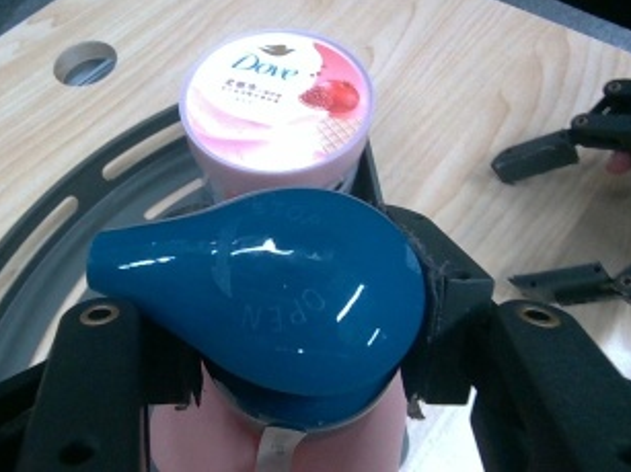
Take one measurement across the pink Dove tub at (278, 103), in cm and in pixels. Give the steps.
True span ≈ 9.0 cm
Edge pixels: (184, 119), (370, 106)
Span in pixels = √((370 − 184)² + (119 − 106)²) = 186 px
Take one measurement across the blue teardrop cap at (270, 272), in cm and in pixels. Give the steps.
True span ≈ 3.7 cm
Edge pixels: (205, 356), (334, 193)
Span in pixels = √((334 − 205)² + (356 − 193)²) = 208 px
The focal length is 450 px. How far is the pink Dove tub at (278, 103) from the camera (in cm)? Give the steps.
Depth = focal length × true span / span in pixels = 450 × 9.0 / 186 = 21.8 cm
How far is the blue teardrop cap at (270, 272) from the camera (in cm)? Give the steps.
Depth = focal length × true span / span in pixels = 450 × 3.7 / 208 = 8.0 cm
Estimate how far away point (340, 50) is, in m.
0.233
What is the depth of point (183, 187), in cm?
28.3
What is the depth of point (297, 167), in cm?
19.9
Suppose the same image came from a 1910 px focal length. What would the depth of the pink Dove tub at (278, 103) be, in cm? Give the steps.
Depth = focal length × true span / span in pixels = 1910 × 9.0 / 186 = 92.4 cm
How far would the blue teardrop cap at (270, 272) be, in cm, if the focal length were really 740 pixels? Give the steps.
Depth = focal length × true span / span in pixels = 740 × 3.7 / 208 = 13.2 cm
